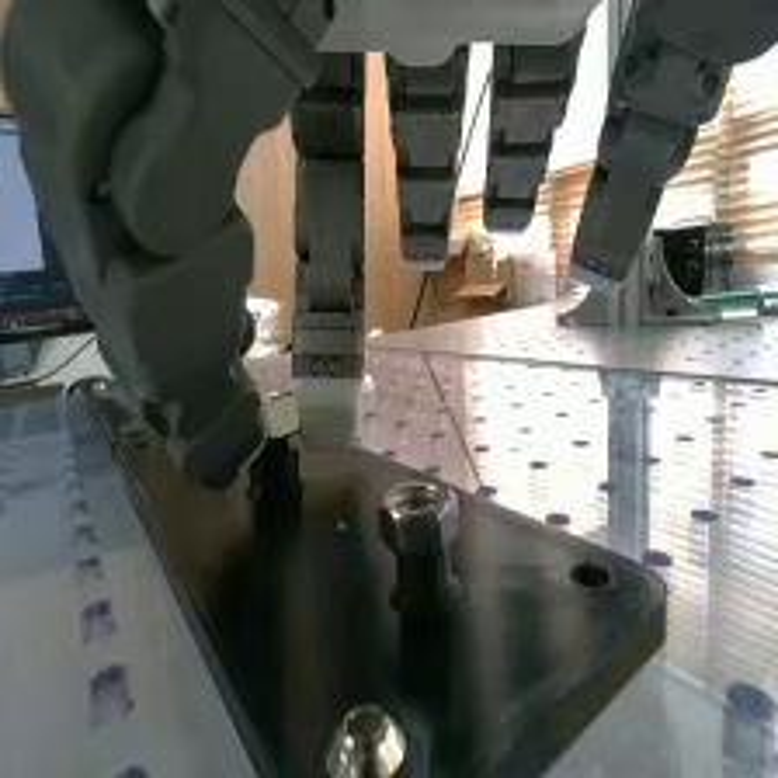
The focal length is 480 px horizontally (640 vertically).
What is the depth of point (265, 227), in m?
2.632
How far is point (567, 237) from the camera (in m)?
2.756
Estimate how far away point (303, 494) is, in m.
0.134
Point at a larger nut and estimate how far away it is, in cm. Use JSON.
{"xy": [418, 515], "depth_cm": 7.9}
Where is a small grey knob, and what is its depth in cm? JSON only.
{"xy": [369, 745], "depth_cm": 5.7}
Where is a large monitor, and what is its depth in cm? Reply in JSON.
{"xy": [36, 293], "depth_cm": 87.4}
